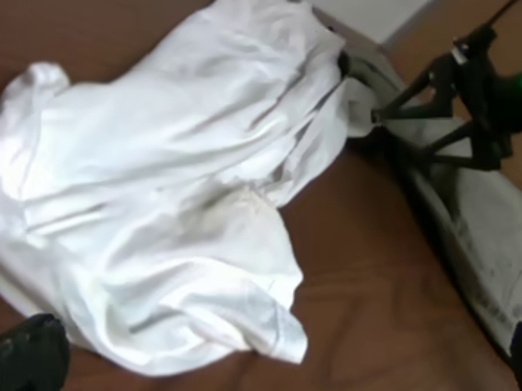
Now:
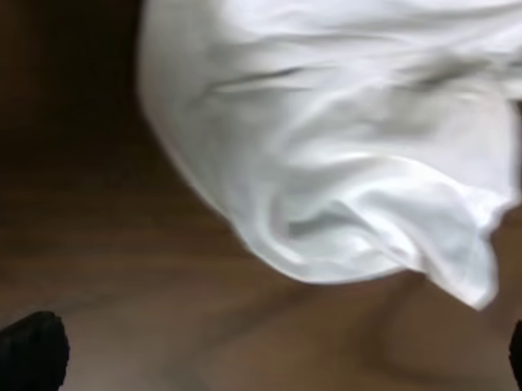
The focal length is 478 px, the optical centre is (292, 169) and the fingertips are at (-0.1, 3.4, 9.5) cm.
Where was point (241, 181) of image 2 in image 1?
[78, 296]
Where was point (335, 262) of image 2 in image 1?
[175, 355]
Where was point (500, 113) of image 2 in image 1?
[267, 216]
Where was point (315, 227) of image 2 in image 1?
[150, 327]
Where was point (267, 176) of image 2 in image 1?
[99, 290]
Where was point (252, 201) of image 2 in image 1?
[91, 310]
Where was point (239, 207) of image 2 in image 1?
[81, 315]
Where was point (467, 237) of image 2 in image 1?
[274, 311]
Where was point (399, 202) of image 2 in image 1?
[214, 297]
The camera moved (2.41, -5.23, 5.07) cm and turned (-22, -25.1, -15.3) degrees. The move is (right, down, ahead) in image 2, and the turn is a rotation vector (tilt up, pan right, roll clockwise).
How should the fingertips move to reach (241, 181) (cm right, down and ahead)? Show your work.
Same point in image 1: (78, 296)
Lens distortion: small
Without the rotation = (78, 296) rotated by (22, 25.1, 15.3) degrees = (302, 77)
Shift in y = 77 - 181 = -104 px
Pixels from centre = 77 - 169 = -92 px
Depth = (focal length * move down - pixels from centre * move ahead) / shift = (478 * (-5.23) - (-92) * 5.07) / (-104) = (-2499.94 - (-466.44)) / (-104) = -2033.5 / (-104) = 19.6 cm
Right of the camera = (x - centre x) * depth / focal length = (241 - 292) * 19.6 / 478 = -2.1 cm
Down from the camera = (y - centre y) * depth / focal length = (181 - 169) * 19.6 / 478 = 0.5 cm
From the fingertips = (right, down, depth) - fingertips = (-2.1, 0.5, 19.6) - (-0.1, 3.4, 9.5) = (-2.0, -2.9, 10.1) cm
Between the fingers? no
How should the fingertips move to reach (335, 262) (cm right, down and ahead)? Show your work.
Same point in image 1: (175, 355)
Lens distortion: small
Without the rotation = (175, 355) rotated by (22, 25.1, 15.3) degrees = (371, 154)
Shift in y = 154 - 262 = -108 px
Pixels from centre = 154 - 169 = -15 px
Depth = (focal length * move down - pixels from centre * move ahead) / shift = (478 * (-5.23) - (-15) * 5.07) / (-108) = (-2499.94 - (-76.05)) / (-108) = -2423.89 / (-108) = 22.4 cm
Right of the camera = (x - centre x) * depth / focal length = (335 - 292) * 22.4 / 478 = 2.0 cm
Down from the camera = (y - centre y) * depth / focal length = (262 - 169) * 22.4 / 478 = 4.4 cm
From the fingertips = (right, down, depth) - fingertips = (2.0, 4.4, 22.4) - (-0.1, 3.4, 9.5) = (2.1, 1.0, 12.9) cm
Between the fingers? no
